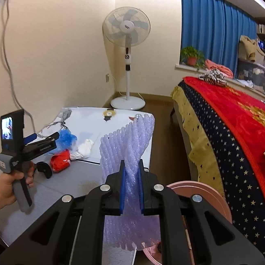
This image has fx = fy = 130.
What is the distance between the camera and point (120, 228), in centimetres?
9.1
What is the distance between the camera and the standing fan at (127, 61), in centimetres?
112.9
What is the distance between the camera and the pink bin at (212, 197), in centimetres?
26.5
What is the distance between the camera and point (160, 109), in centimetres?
142.0
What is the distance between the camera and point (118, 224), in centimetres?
9.3
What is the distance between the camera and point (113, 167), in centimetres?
14.2
